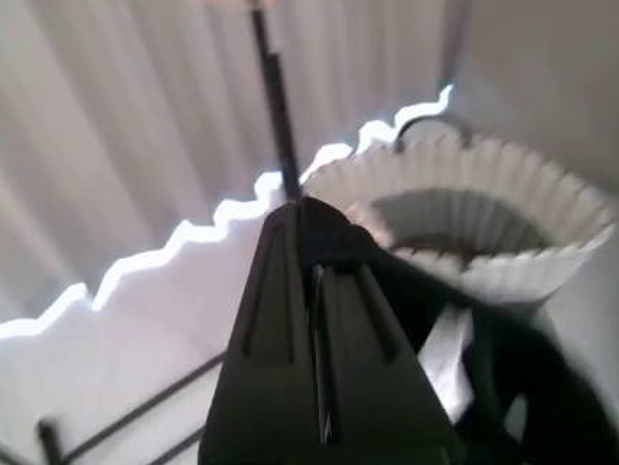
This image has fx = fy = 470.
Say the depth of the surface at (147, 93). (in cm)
about 118.5 cm
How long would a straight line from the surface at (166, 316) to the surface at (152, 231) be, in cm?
about 30.0 cm
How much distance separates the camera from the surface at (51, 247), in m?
about 1.276 m
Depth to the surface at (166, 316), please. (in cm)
about 129.6 cm
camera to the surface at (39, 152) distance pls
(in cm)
about 111.6 cm
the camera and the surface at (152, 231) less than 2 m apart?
yes
